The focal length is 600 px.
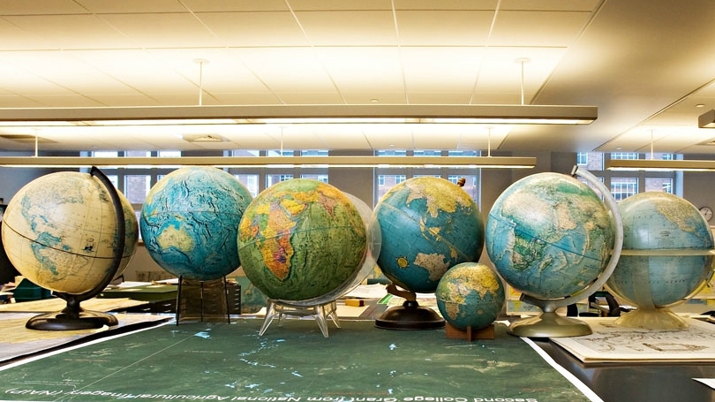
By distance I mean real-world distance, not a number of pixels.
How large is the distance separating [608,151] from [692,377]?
11.6m

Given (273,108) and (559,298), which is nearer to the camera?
(559,298)

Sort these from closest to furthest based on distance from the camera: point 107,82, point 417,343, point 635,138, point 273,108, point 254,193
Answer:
1. point 417,343
2. point 273,108
3. point 107,82
4. point 635,138
5. point 254,193

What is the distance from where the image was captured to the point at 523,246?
6.36 feet

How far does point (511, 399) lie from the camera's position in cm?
123

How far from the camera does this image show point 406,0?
466 cm

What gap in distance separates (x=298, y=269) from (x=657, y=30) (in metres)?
4.56

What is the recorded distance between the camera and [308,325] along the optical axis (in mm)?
2320

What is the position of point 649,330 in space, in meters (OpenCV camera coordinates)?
(1.04, 0.46, 2.13)

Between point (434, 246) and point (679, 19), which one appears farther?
point (679, 19)

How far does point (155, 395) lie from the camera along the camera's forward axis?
1.27m

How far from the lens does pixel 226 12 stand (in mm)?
4926

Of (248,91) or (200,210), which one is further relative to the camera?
(248,91)

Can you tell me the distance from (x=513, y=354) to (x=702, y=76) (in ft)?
20.0

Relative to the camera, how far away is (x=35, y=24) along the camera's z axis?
5.28 meters

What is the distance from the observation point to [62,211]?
2.10 metres

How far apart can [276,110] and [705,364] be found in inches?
140

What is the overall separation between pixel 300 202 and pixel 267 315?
43cm

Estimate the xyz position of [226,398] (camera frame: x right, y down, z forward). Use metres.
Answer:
(-0.27, 0.41, 1.25)

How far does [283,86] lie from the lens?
727 cm

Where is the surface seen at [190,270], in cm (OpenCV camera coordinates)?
(-62, 26, 219)

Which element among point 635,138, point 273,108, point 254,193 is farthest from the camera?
point 254,193

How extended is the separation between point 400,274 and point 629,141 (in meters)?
9.93
